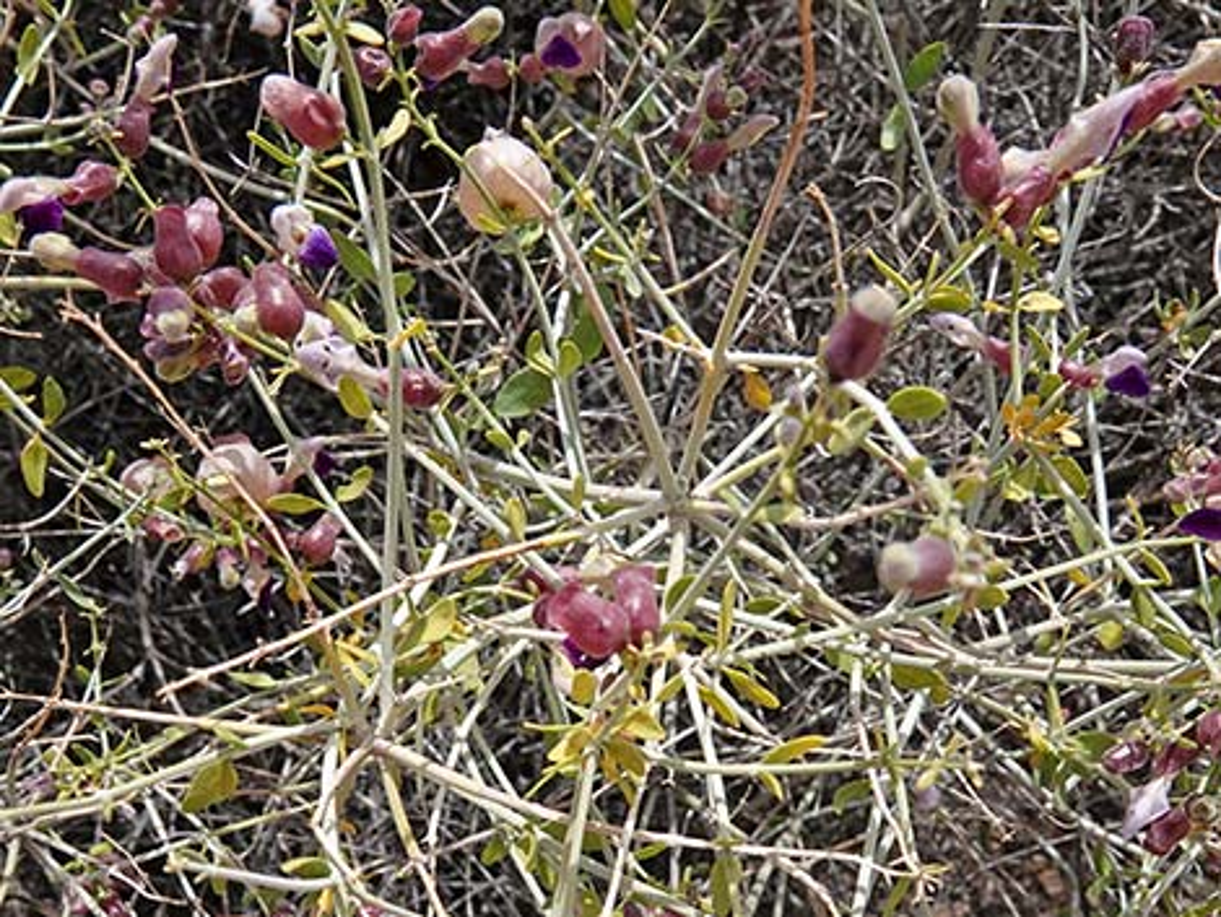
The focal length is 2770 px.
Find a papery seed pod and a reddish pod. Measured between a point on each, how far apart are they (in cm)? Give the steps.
Papery seed pod: at (502, 185), depth ≈ 43.5 cm
Reddish pod: at (637, 601), depth ≈ 42.2 cm
Difference in the image plane ≈ 6.8 cm
Depth difference = 43.5 - 42.2 = 1.3 cm
Straight-line distance = √(difference in the image plane² + depth difference²) = √(6.8² + 1.3²) = 6.9 cm
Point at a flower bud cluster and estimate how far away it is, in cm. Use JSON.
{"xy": [601, 614], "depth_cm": 41.7}
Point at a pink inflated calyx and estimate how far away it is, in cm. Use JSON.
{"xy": [305, 113], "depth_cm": 44.7}
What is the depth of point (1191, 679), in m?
0.49
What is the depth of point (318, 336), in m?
0.46
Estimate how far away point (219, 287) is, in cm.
46.4
